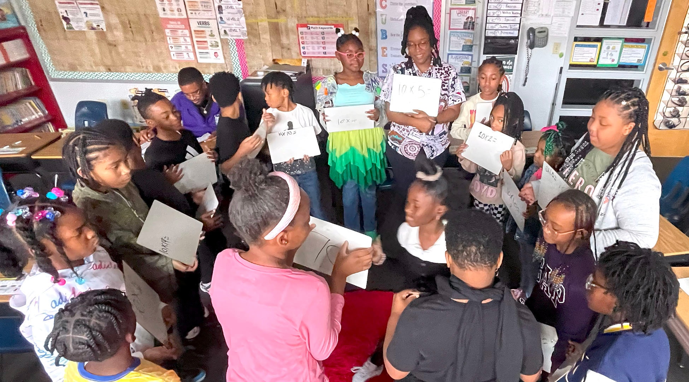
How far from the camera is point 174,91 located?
5.39 meters

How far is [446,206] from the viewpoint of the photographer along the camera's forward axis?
6.69ft

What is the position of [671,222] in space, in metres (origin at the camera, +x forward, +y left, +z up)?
(2.85, -2.39, -0.23)

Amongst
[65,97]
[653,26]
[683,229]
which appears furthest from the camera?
[65,97]

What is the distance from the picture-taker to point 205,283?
275 centimetres

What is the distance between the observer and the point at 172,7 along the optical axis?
4.93 metres

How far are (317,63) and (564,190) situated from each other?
3830mm

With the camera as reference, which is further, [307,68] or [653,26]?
[653,26]

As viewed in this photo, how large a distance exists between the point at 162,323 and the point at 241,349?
2.38 feet

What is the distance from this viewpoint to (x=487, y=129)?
2.45 m

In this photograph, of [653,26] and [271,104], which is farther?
[653,26]

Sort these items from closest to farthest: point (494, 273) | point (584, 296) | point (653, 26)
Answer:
1. point (494, 273)
2. point (584, 296)
3. point (653, 26)

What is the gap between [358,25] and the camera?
479 centimetres

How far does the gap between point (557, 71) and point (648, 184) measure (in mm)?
3821

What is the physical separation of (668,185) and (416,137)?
6.40 feet

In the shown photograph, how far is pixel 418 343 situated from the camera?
1276 millimetres

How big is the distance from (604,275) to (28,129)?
21.6ft

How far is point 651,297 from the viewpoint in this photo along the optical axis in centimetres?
121

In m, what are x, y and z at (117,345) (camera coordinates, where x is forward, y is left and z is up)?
(1.36, 0.79, -0.54)

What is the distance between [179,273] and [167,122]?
35.9 inches

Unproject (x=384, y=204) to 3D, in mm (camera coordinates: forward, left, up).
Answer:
(4129, -429, -148)

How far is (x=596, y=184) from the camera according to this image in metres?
1.79

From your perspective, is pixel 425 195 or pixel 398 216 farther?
pixel 398 216
